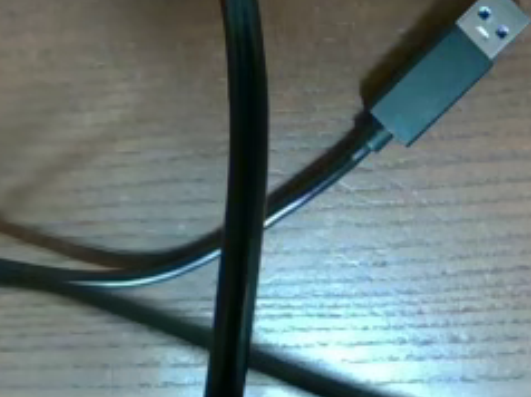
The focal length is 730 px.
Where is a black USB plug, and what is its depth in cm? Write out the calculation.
Position in the image: (427, 85)
Opposite edges: (384, 126), (515, 5)
Size in pixels = sqrt((515 - 384)^2 + (126 - 5)^2) = 178 px
True size: about 4.1 cm
Depth = focal length * true size / size in pixels = 730 * 4.1 / 178 = 16.8 cm
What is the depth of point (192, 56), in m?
0.175
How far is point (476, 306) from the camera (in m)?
0.181
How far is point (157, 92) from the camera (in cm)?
17.7
